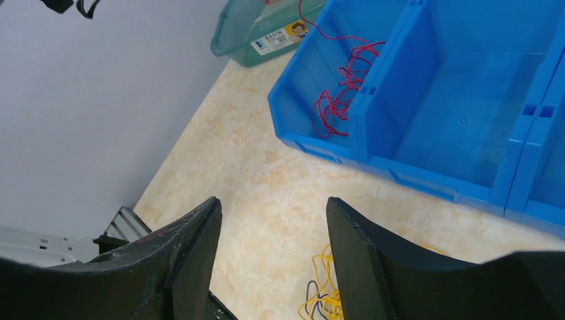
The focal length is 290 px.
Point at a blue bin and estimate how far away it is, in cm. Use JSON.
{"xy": [458, 83], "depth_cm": 39.1}
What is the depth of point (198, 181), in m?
0.606
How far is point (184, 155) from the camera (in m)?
0.681
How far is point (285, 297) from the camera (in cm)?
38.5
